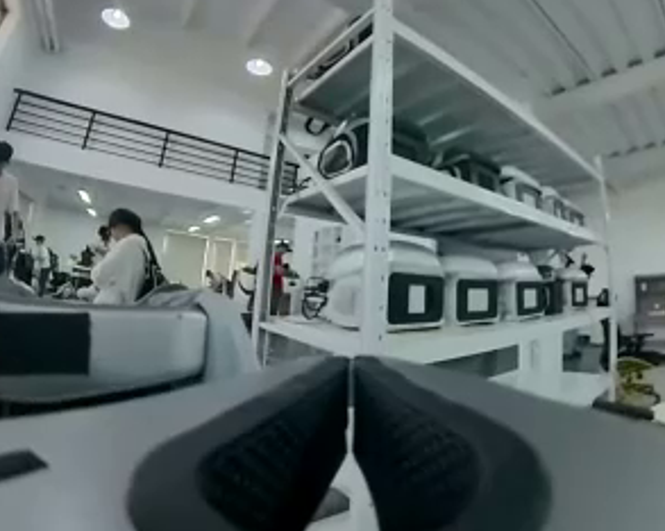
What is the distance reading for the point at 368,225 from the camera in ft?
2.351

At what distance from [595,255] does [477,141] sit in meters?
4.489

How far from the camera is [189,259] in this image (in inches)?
244.25

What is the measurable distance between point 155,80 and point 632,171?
25.130 ft

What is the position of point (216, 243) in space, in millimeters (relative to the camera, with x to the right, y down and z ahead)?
(-2149, -352, 6272)

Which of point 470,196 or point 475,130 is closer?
point 470,196

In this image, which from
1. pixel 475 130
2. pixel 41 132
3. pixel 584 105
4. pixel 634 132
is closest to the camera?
pixel 475 130

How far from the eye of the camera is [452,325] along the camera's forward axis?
3.666ft

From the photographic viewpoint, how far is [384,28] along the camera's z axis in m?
0.743

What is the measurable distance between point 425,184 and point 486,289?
594mm

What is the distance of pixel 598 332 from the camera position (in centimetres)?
449.2

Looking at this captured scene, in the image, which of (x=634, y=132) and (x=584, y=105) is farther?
(x=634, y=132)

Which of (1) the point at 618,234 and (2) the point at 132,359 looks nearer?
(2) the point at 132,359

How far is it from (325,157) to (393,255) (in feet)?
1.181

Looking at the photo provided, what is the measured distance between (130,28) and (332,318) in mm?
6637

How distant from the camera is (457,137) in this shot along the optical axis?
145.3cm

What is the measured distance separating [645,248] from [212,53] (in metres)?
7.877

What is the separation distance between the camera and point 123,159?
5.329 metres

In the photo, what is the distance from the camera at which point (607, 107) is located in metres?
2.540

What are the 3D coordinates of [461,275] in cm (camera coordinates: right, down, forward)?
(43.6, 4.5, 113.2)

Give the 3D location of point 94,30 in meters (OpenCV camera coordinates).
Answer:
(-4.511, -4.004, 4.627)

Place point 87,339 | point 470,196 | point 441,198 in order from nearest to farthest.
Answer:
point 87,339, point 470,196, point 441,198

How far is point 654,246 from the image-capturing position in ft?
12.547
